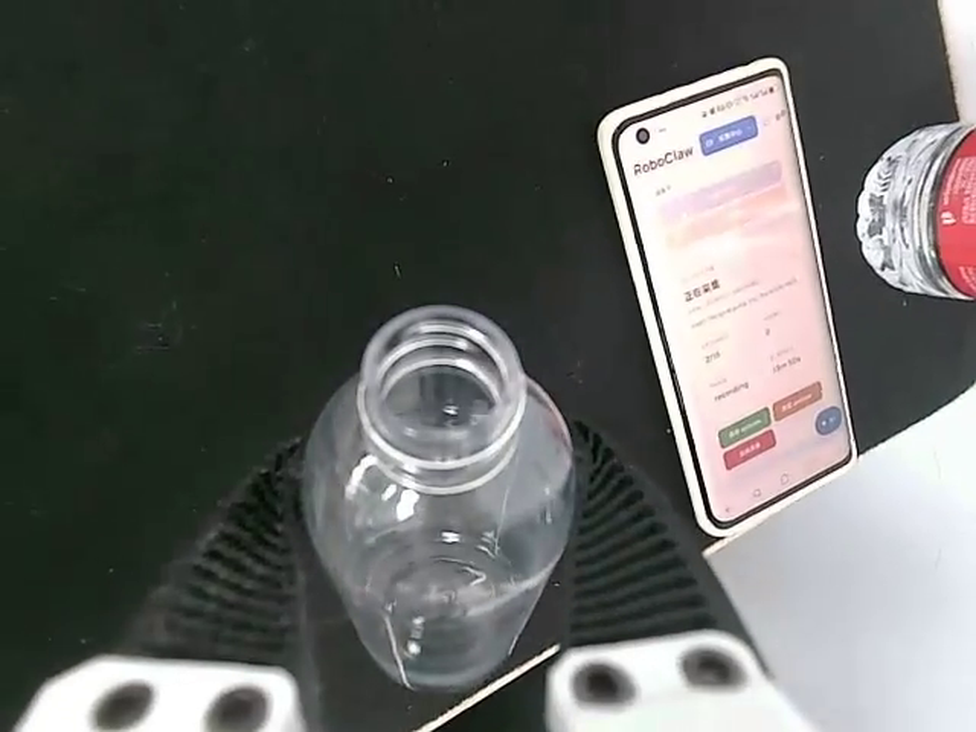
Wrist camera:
the phone real-world length - 158 millimeters
depth at the phone - 244 millimeters
